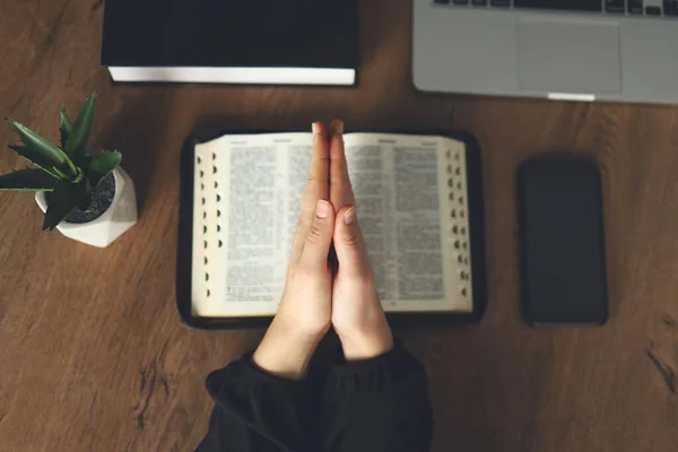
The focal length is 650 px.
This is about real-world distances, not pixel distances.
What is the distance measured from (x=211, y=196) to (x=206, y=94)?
0.37 feet

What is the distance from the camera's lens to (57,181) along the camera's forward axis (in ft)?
1.81

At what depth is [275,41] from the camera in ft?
2.14

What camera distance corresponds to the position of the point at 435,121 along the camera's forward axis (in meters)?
0.69

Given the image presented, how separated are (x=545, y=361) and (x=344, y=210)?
0.26 m

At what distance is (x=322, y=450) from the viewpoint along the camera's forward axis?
0.61 meters

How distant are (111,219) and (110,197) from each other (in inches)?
0.8

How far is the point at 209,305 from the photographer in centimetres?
65

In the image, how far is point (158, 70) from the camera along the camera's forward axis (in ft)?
2.16

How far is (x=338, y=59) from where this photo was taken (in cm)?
65

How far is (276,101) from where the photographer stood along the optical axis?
2.25 feet

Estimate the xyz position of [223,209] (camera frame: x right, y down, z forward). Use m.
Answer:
(-0.12, -0.02, 0.66)

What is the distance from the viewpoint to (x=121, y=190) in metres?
0.60

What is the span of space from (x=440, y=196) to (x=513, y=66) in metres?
0.16

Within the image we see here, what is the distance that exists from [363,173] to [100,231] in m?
0.26

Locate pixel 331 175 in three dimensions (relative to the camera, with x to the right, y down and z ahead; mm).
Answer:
(-7, -48, 619)

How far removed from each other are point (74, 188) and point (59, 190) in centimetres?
1

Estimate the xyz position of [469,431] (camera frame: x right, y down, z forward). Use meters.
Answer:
(0.13, 0.20, 0.64)
